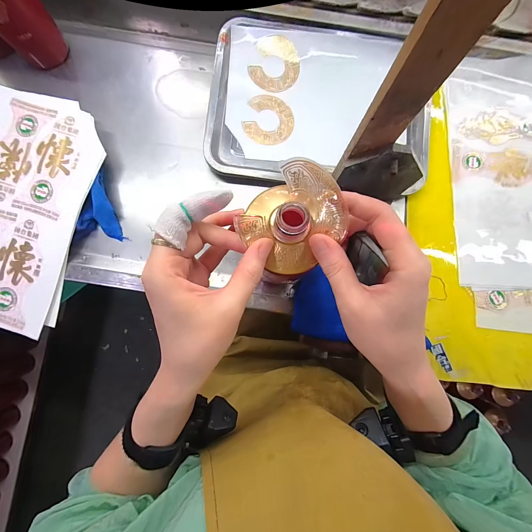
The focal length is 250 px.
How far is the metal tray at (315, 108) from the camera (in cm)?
39.6
